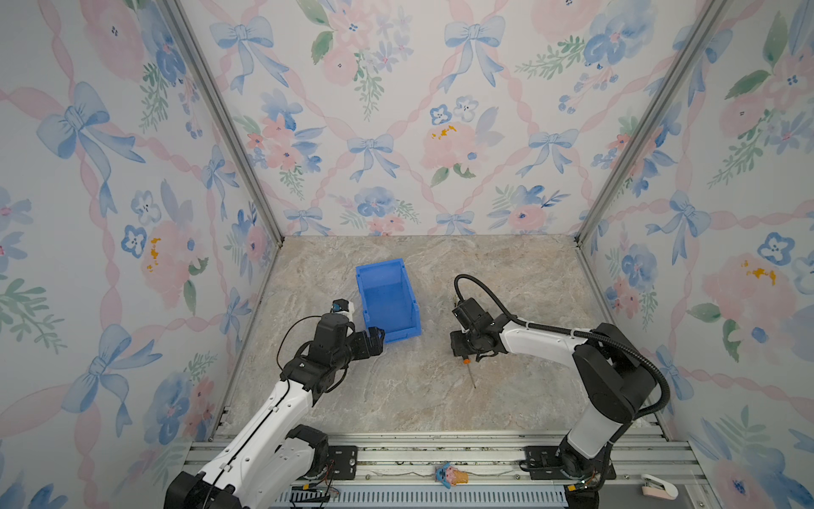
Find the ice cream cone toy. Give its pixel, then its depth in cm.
(450, 476), 71.1 cm
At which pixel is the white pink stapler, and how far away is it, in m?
(652, 486), 0.709 m
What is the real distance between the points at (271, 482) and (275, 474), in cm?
1.7
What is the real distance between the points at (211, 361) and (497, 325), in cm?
75.7
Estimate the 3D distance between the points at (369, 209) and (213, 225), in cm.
49.6
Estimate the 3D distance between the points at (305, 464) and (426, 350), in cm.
42.7
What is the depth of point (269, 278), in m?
1.164
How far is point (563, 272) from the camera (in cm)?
112.2
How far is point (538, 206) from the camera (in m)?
1.154
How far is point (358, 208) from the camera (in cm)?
116.1
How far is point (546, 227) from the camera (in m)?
1.223
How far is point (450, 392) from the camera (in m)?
0.864
